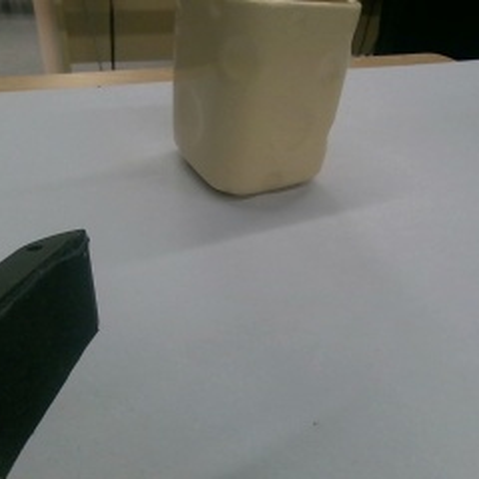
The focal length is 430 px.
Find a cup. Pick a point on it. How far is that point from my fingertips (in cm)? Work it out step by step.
Where the fingertips would meet: at (302, 247), depth: about 11.2 cm
Cup: at (260, 94), depth: about 22.3 cm
Forward = object depth - fingertip depth = 22.3 - 11.2 = 11.1 cm
Right of the fingertips: about -1.1 cm
Down from the fingertips: about -7.7 cm
Distance = sqrt(forward^2 + right^2 + down^2) = sqrt(11.1^2 + (-1.1)^2 + (-7.7)^2) = 13.6 cm
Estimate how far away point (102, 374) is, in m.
0.166
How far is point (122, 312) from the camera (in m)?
0.190
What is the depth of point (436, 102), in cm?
47.1
